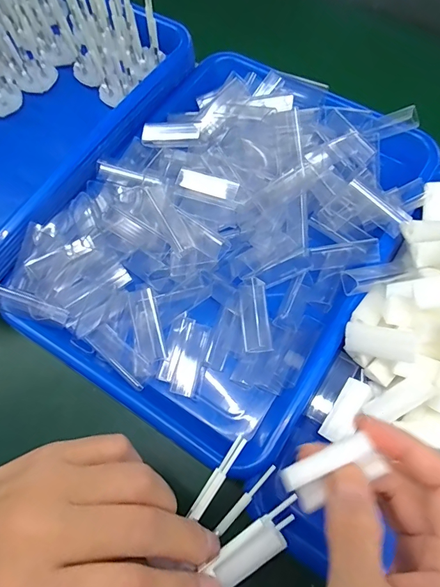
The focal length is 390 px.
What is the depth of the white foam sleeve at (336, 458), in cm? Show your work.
Edge pixels: (288, 491), (373, 447)
Real size ≈ 4.7 cm
Size in the image = √((373 − 288)² + (491 − 447)²) = 96 px
Depth = focal length × real size / size in the image = 390 × 4.7 / 96 = 19.1 cm
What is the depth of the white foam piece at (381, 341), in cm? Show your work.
Edge pixels: (344, 336), (418, 348)
Real size ≈ 5.0 cm
Size in the image = √((418 − 344)² + (348 − 336)²) = 75 px
Depth = focal length × real size / size in the image = 390 × 5.0 / 75 = 26.0 cm
